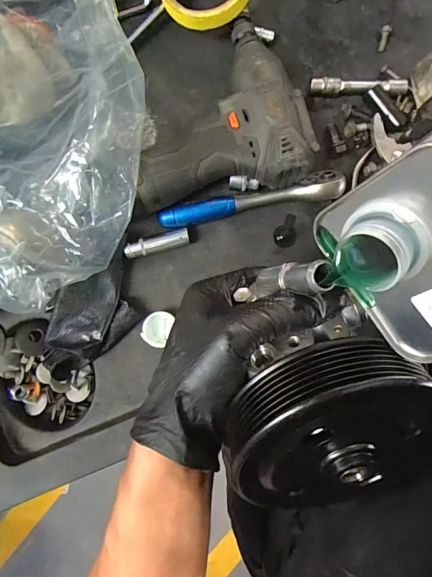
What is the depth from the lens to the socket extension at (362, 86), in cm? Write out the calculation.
Edge pixels: (309, 86), (410, 86)
True span across the view ~ 9.8 cm
Span in the image = 410 - 309 = 101 px
Focal length ~ 370 px
Distance from the camera = focal length * true span / span in the image = 370 * 9.8 / 101 = 35.9 cm
